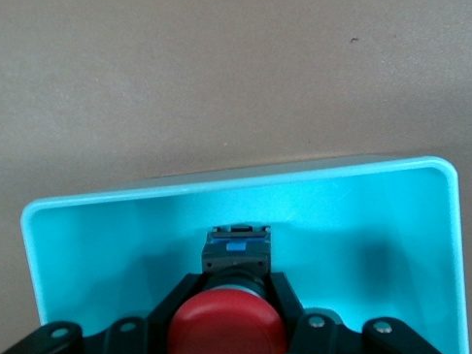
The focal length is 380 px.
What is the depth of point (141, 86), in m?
0.190
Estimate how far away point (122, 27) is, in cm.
18.8
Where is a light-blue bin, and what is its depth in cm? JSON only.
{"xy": [367, 226], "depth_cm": 18.6}
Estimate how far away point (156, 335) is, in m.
0.112
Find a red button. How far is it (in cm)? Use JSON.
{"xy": [227, 335], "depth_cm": 11.5}
